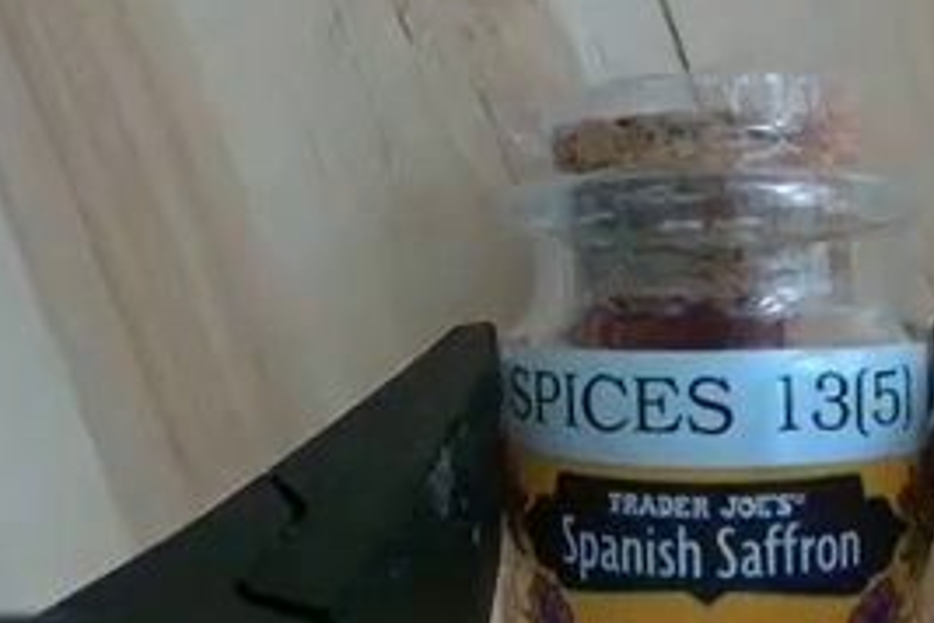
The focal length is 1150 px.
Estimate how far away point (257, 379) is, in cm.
13.7
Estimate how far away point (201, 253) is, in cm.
13.8
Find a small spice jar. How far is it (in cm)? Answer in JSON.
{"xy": [718, 614], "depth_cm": 9.0}
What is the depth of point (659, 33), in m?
0.132
